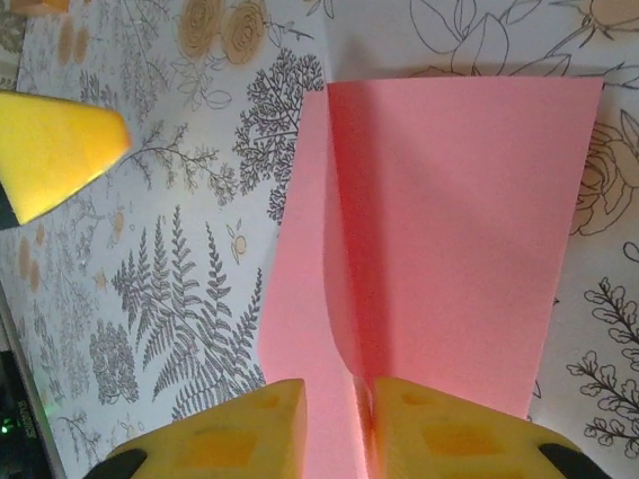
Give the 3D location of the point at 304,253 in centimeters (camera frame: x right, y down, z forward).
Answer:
(-0.5, 0.5, 15.3)

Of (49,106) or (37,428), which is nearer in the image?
(49,106)

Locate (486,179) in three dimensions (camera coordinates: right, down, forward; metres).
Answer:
(0.041, -0.015, 0.106)

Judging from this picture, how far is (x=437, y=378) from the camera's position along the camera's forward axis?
115 mm

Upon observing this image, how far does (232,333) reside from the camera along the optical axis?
0.185 m

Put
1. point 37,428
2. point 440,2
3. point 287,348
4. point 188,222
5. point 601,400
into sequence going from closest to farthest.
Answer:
point 601,400, point 440,2, point 287,348, point 188,222, point 37,428

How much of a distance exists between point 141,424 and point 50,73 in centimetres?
32.0

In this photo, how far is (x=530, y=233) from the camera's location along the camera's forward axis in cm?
10.0

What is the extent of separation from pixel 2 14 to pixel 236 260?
513 mm

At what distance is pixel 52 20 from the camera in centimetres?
39.0

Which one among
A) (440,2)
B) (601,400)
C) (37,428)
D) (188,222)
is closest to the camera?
(601,400)

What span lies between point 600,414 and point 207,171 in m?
0.171

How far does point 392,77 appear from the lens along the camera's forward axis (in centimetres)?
13.2

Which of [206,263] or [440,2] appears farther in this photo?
[206,263]

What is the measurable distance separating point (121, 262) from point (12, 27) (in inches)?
16.37

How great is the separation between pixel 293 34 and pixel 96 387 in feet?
0.824

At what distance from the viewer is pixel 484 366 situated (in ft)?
0.350

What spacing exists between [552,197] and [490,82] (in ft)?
0.105

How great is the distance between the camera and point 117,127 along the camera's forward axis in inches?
7.10

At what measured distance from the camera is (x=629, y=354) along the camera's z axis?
0.290 ft

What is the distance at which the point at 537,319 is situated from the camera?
100 mm

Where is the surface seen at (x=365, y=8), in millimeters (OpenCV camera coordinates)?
(15, -75, 140)
